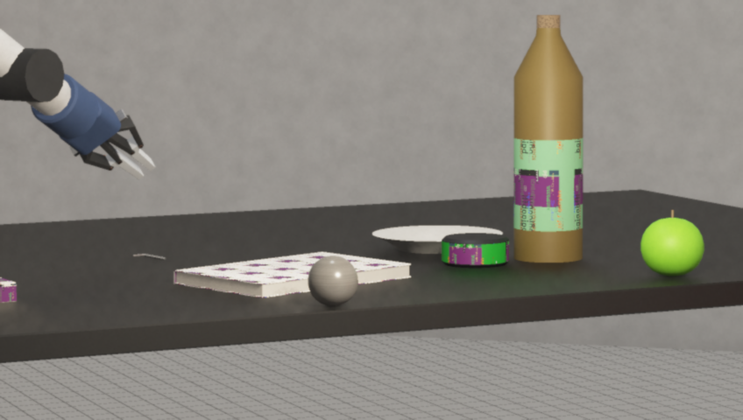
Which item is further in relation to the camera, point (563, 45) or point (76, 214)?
point (76, 214)

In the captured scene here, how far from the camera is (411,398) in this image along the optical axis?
5545 millimetres

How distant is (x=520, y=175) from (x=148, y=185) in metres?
3.620

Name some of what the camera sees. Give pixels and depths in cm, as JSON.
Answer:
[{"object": "book", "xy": [281, 274], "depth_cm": 284.8}, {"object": "plate", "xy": [424, 236], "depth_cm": 325.6}]

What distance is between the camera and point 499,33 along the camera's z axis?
624.2cm

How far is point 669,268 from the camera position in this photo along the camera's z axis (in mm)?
2900

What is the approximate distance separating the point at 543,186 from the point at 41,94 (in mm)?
637

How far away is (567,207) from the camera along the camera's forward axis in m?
3.053

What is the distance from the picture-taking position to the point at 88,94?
10.131ft

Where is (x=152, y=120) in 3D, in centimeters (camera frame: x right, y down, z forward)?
(-59.6, -24.4, 656.9)

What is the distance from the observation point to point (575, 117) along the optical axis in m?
3.048

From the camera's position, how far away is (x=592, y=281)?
2887 millimetres

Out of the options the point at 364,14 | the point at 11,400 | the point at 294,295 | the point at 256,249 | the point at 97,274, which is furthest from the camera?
the point at 364,14

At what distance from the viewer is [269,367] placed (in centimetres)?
595.5

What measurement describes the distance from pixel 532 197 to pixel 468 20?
3.247 meters

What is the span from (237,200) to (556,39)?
11.550ft

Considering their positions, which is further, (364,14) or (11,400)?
(364,14)

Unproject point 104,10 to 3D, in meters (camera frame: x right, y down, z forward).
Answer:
(-0.726, -0.544, 6.576)
